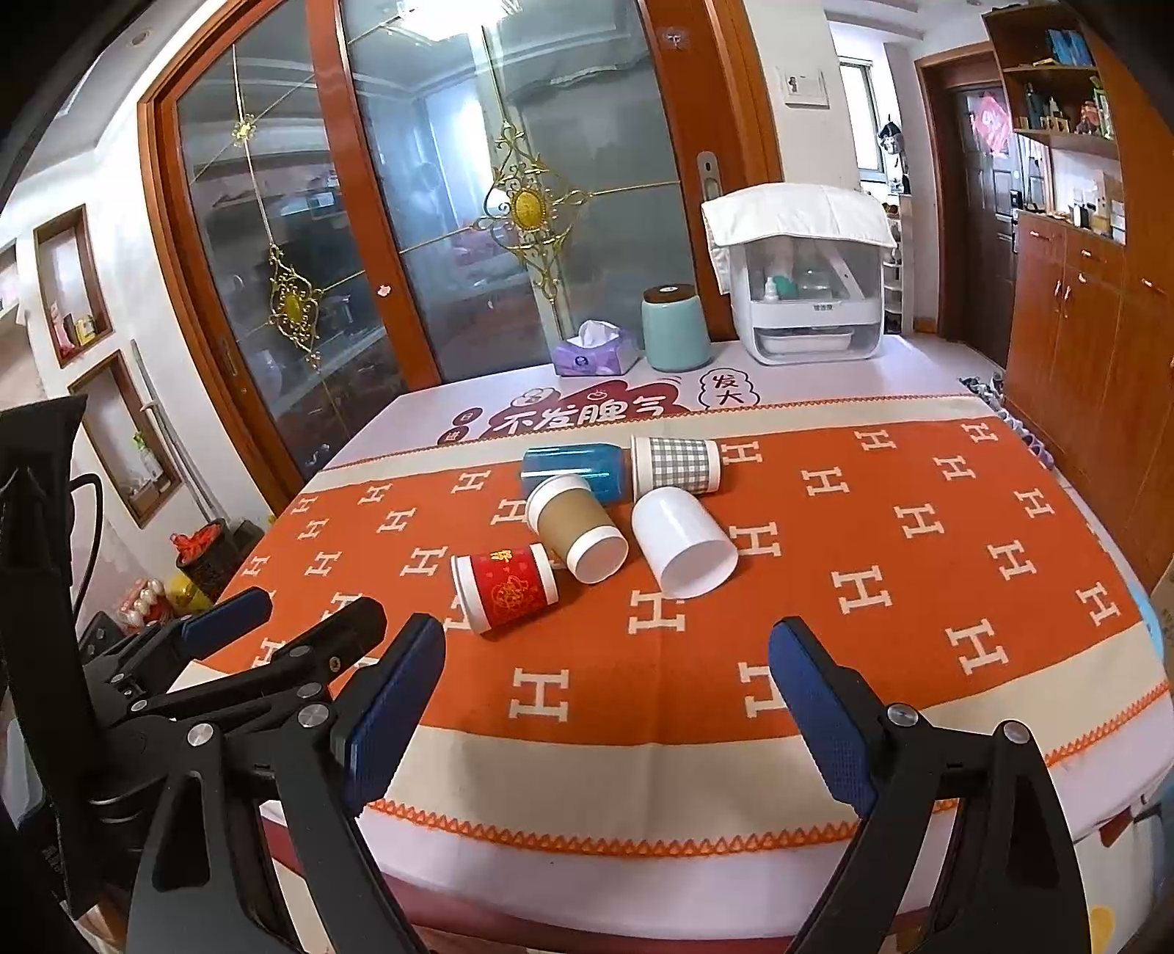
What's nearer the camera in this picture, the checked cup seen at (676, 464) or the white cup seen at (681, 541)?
the white cup
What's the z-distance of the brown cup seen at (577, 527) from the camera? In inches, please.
15.8 inches
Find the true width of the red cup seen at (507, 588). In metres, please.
0.083 metres
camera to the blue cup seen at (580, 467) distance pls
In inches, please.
19.0 inches
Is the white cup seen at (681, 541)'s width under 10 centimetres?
yes
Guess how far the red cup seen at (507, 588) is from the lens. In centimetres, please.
36.8 centimetres
